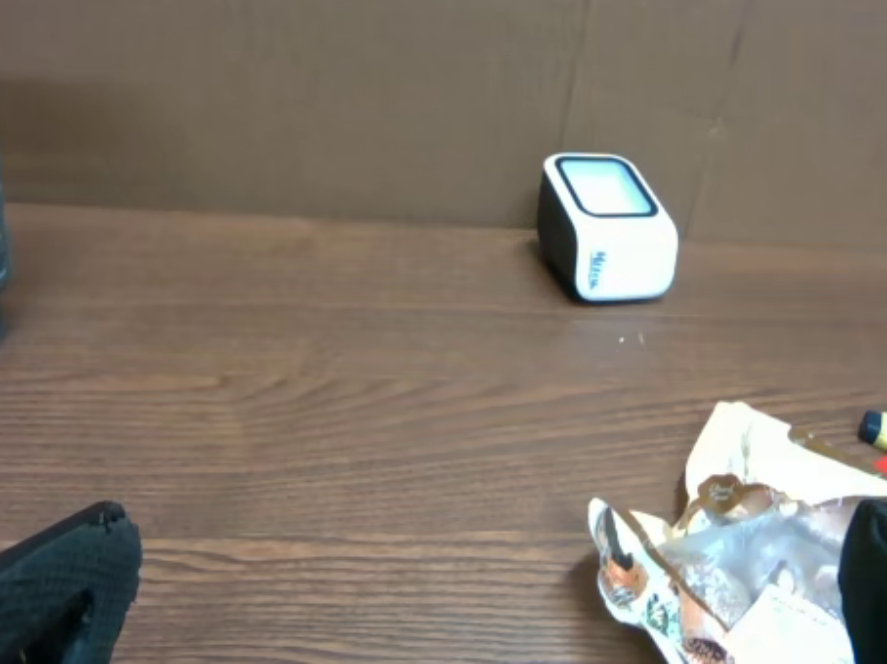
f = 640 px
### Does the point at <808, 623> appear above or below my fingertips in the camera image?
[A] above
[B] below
B

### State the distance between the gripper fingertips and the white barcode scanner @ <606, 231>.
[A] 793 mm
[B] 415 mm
B

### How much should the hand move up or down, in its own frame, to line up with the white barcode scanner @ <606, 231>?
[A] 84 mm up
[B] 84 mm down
B

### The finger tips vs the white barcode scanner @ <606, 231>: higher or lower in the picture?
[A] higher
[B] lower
B

